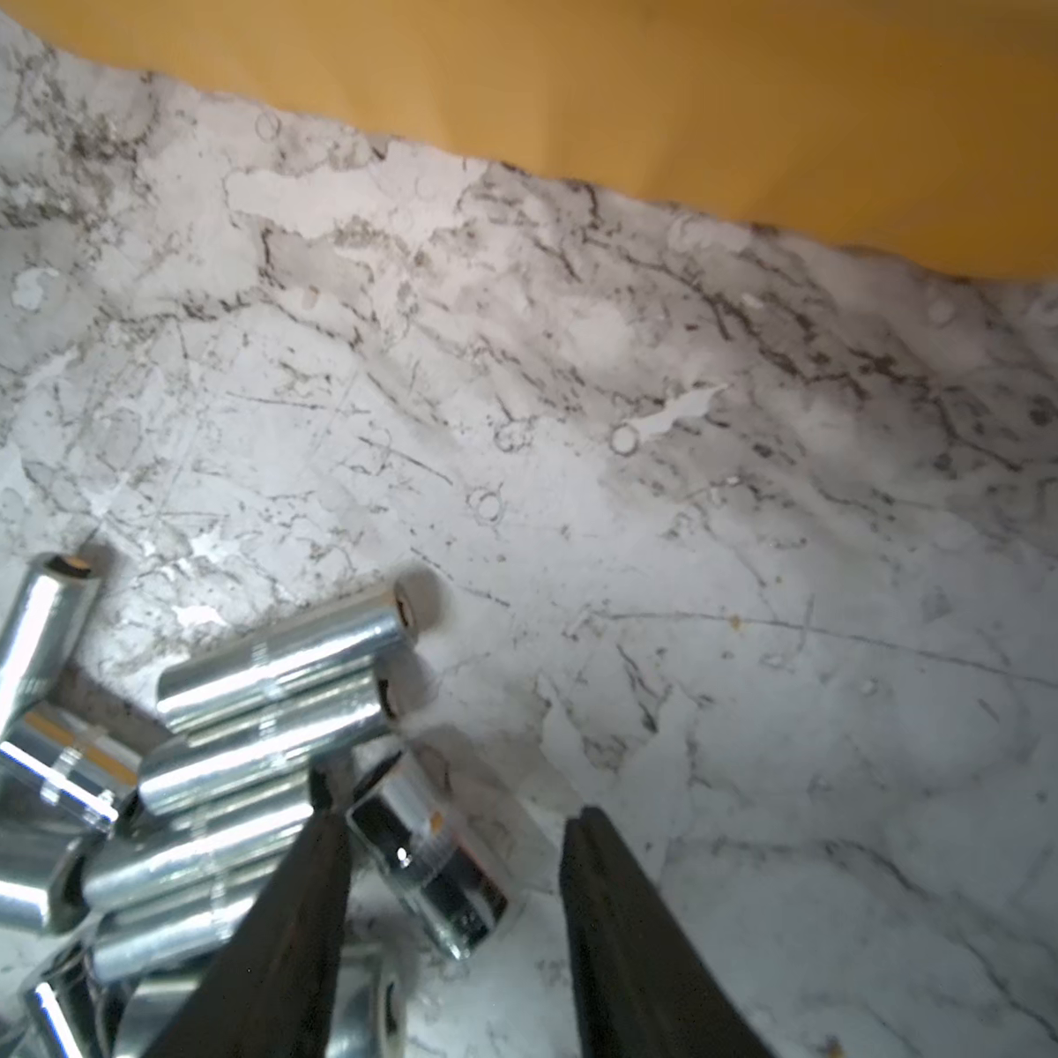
Do you know how wide the shiny steel socket seen at <327, 641> is, in cm? Number only.
Answer:
1.2
In the actual world, the long socket seen at <56, 592> is how far from the shiny steel socket seen at <327, 641>, in cm? Number only.
Answer:
5.1
depth from camera for the shiny steel socket seen at <327, 641>
(in cm) Number only.
Answer:
10.4
Please tell me how long the shiny steel socket seen at <327, 641> is. (in cm) Number only.
Answer:
4.9
